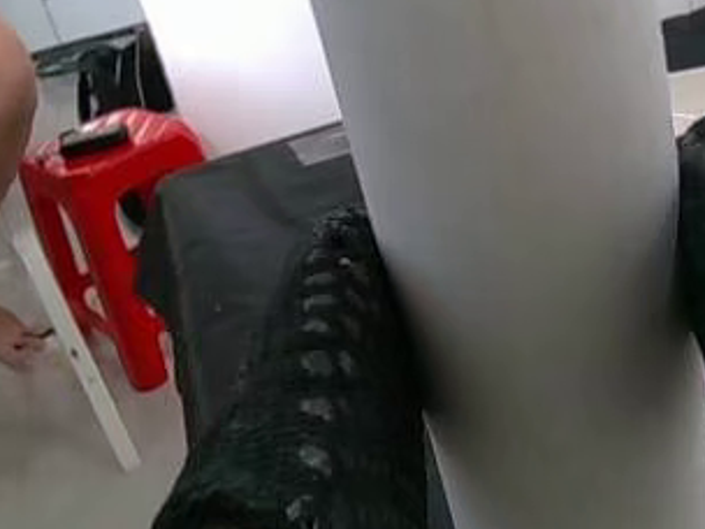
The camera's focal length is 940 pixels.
Give the depth of pixel (490, 103) relative to the camera. -> That's 7.2 centimeters.
Report the point-to-point distance between pixel (585, 68) and pixel (17, 325). -> roughly 128.0 centimeters
Looking at this photo, what's the depth of pixel (585, 476)? -> Roughly 9.1 centimeters from the viewpoint.
Can you tell how far pixel (655, 77) is from the camera? -> It's roughly 7.6 centimeters from the lens.
